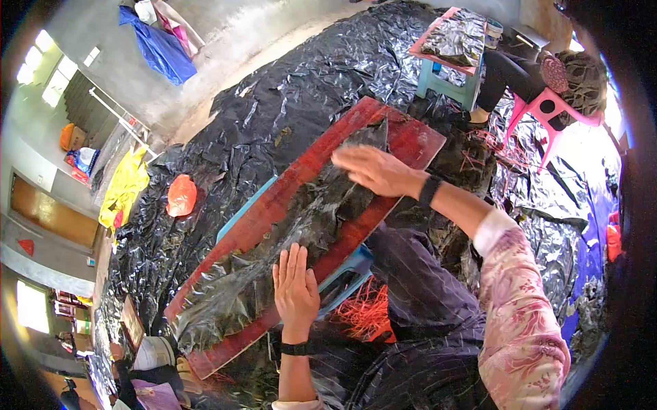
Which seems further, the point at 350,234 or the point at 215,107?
the point at 215,107

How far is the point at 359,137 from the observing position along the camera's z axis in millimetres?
466

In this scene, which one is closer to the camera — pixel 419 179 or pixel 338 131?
pixel 419 179

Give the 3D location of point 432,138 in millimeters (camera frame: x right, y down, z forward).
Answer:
(274, -150, 419)

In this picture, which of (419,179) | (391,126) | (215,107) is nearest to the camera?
(419,179)

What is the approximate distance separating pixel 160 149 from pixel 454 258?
229.5 cm

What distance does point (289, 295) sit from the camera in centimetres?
35.6

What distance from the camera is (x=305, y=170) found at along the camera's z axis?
0.489 metres

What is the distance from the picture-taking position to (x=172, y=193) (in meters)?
1.103

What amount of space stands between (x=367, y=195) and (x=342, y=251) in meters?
0.121

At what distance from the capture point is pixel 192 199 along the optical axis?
114.0 cm

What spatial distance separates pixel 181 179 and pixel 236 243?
977 millimetres

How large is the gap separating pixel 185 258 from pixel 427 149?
4.176 ft

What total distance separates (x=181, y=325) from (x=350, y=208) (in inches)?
21.30

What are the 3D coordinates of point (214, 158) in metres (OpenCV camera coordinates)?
(-0.664, -0.293, 1.258)

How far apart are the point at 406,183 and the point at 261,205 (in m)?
0.323

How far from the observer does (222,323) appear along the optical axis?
40.1 centimetres

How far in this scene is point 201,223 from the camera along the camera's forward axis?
1088mm

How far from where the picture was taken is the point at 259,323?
0.381 meters

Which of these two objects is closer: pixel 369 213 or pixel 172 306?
pixel 369 213

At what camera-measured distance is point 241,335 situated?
1.246 feet

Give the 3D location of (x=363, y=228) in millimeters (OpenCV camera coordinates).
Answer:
(94, 49, 401)

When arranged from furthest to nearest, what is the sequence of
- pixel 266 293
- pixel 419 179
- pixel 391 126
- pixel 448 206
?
pixel 391 126 → pixel 266 293 → pixel 419 179 → pixel 448 206
